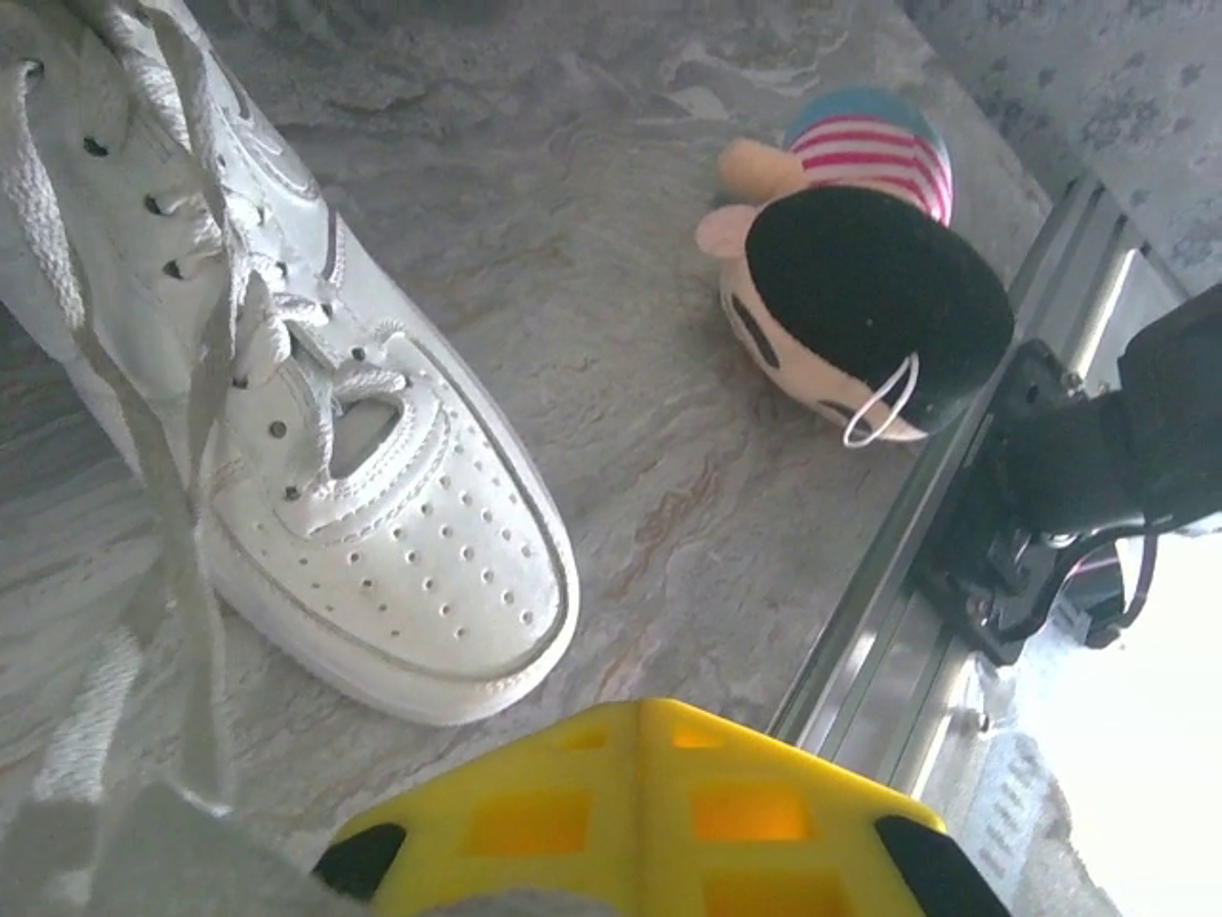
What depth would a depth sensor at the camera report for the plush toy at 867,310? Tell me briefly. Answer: Maybe 26.7 cm.
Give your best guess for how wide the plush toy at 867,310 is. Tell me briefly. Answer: That'd be about 8.8 cm.
